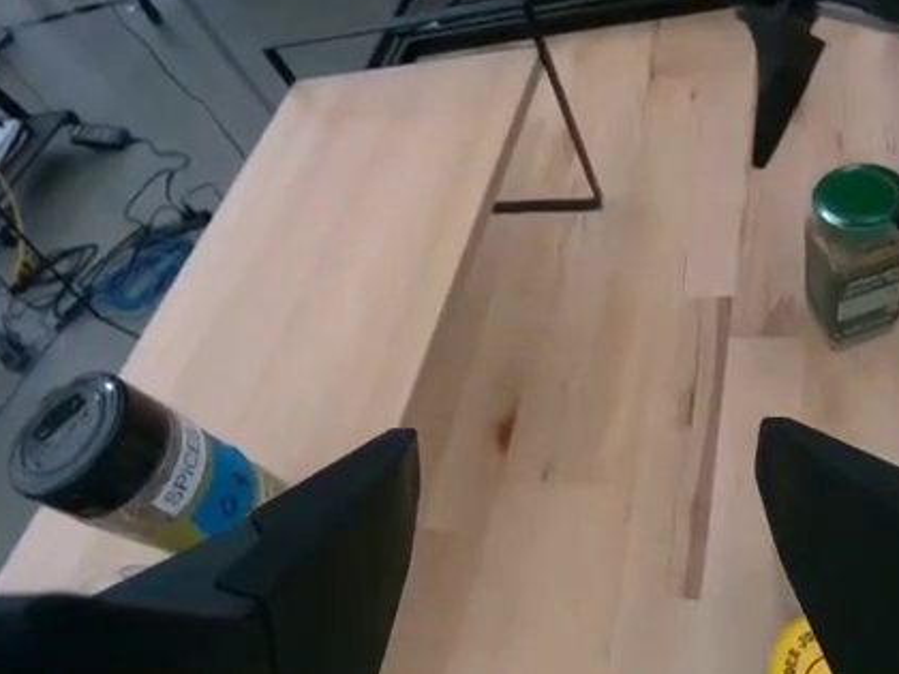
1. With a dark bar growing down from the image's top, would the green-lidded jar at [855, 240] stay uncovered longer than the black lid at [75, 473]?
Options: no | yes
no
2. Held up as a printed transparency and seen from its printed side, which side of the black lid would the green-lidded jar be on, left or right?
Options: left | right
right
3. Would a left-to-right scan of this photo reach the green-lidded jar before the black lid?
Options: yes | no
no
